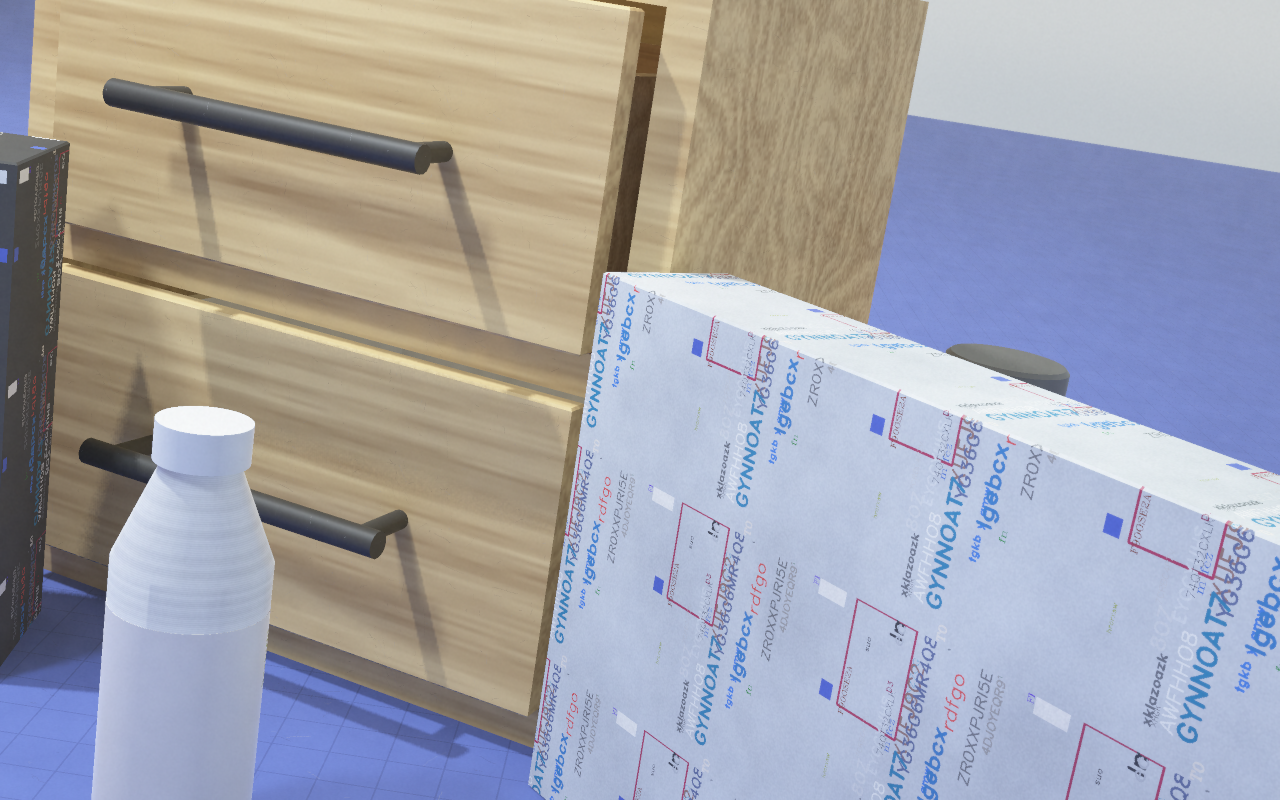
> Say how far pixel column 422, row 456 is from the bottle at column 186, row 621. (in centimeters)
About 15.6 centimeters.
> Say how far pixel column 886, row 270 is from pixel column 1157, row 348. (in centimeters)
About 36.0 centimeters.
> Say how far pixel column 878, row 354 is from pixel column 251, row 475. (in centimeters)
About 29.0 centimeters.
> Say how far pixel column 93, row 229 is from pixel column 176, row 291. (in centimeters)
About 11.0 centimeters.
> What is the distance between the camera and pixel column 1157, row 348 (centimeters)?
About 173.5 centimeters.
